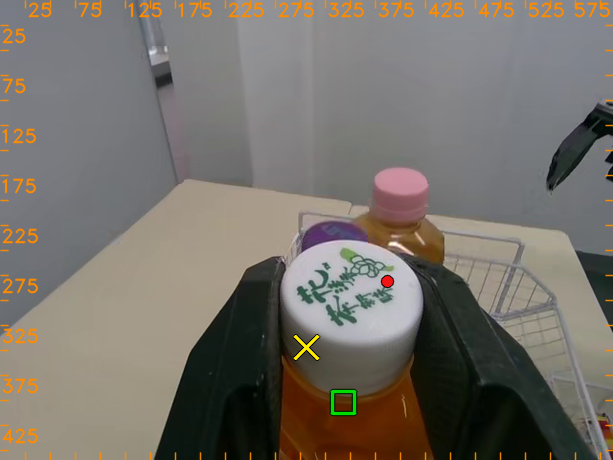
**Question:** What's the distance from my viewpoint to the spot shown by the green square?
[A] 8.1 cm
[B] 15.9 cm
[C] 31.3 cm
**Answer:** A

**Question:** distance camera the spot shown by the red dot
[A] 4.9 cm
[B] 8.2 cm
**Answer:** B

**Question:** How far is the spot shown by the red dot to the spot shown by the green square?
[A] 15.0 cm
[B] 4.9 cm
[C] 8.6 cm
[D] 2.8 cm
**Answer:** D

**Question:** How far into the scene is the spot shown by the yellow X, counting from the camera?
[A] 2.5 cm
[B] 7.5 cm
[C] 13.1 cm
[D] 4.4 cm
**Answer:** B

